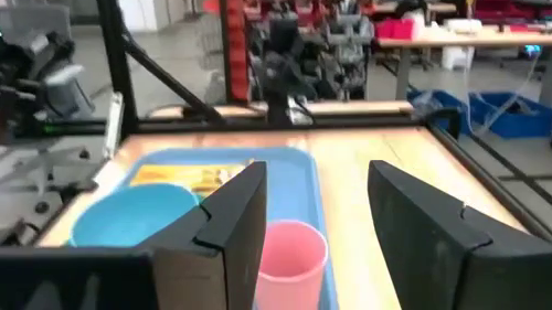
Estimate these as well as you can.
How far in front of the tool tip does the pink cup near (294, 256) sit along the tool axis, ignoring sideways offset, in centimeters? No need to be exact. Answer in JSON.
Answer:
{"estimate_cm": 20}
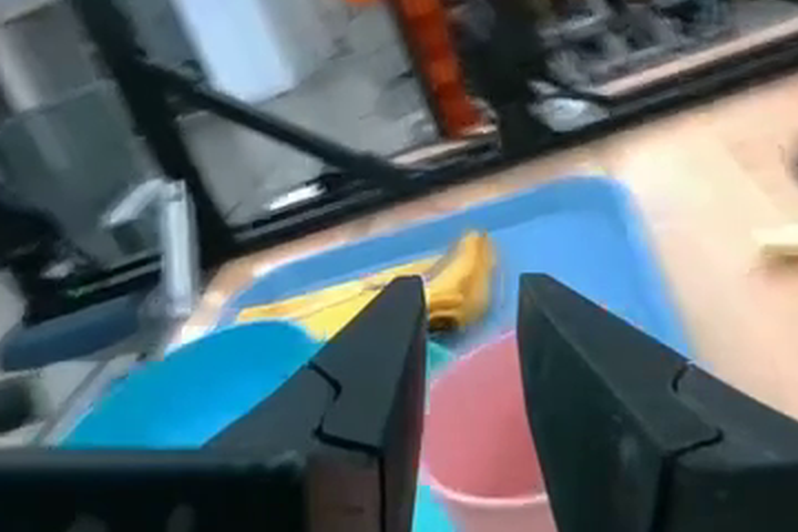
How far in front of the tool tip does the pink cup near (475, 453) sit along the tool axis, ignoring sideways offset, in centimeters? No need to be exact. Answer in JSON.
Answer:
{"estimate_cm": 9}
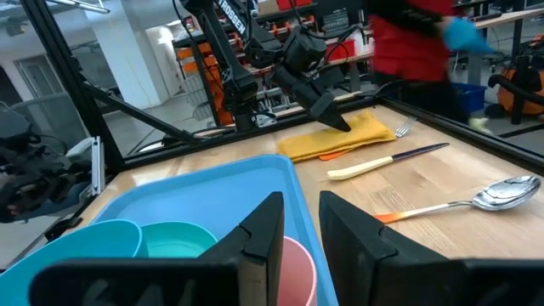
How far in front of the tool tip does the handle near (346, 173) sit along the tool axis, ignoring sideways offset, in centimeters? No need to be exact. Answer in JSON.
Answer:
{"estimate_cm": 29}
